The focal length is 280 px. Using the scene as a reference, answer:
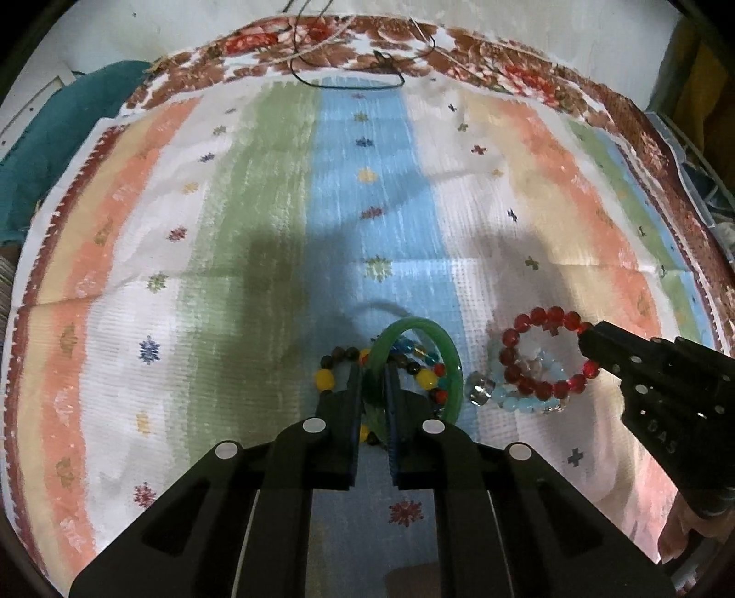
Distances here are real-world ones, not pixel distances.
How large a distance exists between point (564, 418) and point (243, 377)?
23.7cm

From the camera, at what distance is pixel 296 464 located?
2.38 inches

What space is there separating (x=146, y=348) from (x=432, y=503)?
232 mm

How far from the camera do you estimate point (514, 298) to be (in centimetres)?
20.7

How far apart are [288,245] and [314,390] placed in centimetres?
11.3

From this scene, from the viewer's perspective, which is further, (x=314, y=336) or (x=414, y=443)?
(x=314, y=336)

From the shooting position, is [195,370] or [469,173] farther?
[469,173]

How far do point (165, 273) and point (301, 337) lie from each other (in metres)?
0.136

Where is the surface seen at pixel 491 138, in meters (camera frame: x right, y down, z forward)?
(0.161, -0.223, 0.310)

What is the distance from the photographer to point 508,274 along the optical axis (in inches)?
8.48

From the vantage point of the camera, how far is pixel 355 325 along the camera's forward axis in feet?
0.628

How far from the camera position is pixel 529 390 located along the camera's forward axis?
0.507 feet

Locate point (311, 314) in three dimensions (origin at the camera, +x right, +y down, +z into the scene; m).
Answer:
(-0.042, 0.007, 0.192)

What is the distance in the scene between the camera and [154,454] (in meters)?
0.132

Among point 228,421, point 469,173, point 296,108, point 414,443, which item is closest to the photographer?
point 414,443

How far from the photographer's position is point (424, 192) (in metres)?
0.245

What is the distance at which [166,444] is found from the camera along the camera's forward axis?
0.453 feet

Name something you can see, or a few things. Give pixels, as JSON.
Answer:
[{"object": "green bangle", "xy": [453, 368]}]
